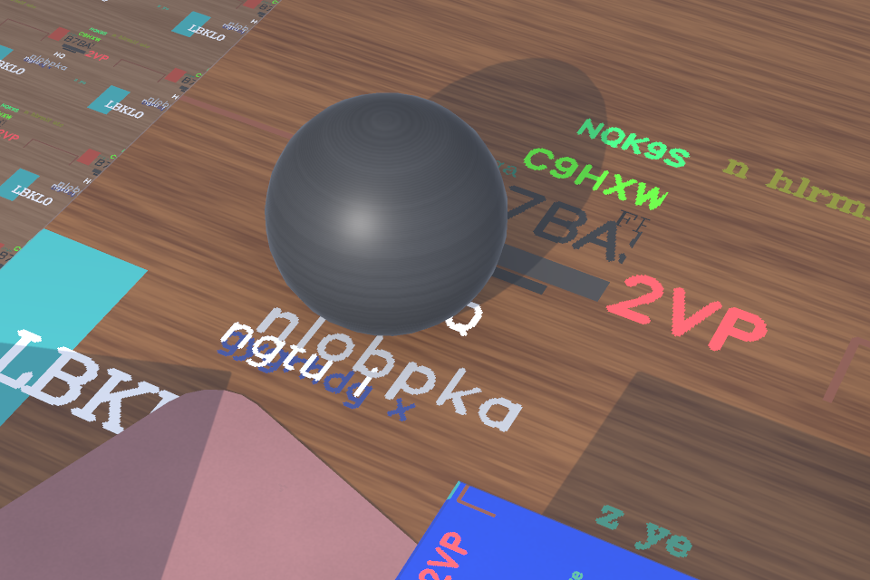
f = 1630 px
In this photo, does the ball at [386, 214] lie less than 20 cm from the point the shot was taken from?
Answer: no
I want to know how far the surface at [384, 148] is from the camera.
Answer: about 35.6 cm
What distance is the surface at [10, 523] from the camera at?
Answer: about 35.0 cm
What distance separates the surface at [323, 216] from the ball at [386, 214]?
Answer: about 1.4 cm
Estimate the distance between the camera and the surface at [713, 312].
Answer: about 39.9 cm
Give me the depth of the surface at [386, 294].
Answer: about 35.9 cm
